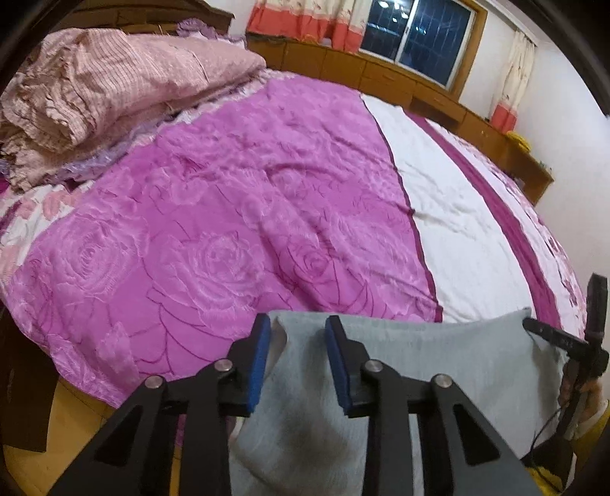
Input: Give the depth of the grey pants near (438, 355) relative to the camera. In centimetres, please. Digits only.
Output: 14.1
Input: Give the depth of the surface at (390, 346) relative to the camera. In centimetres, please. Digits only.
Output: 13.7
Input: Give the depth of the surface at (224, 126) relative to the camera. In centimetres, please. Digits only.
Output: 33.9
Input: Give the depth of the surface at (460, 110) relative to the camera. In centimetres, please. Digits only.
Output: 154.4
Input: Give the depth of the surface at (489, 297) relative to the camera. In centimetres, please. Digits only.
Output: 21.3
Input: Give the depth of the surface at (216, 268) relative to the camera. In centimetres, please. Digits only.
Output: 16.8
